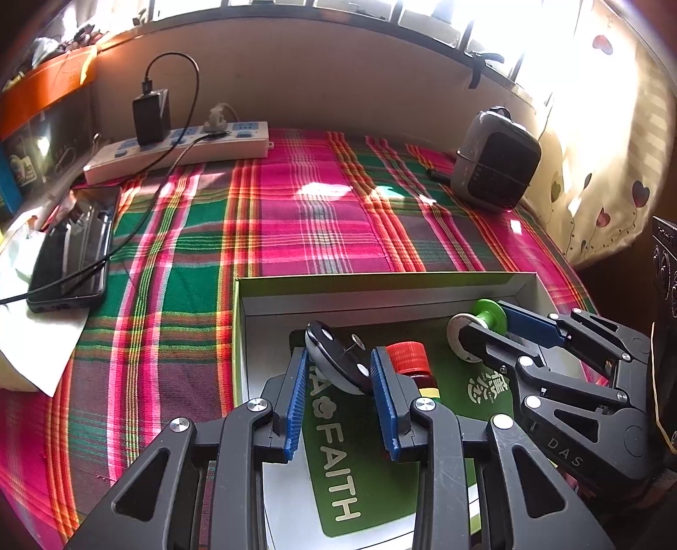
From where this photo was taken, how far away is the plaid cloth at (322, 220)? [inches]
Looks like 8.6 in.
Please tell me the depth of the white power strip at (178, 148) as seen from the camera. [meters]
Looks like 0.227 m.
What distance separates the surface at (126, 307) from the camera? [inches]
Depth: 5.2 in.
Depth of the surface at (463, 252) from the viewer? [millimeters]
About 239 mm.
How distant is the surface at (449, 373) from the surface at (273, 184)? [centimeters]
That's roughly 22.8 cm.
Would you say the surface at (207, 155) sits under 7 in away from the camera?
No
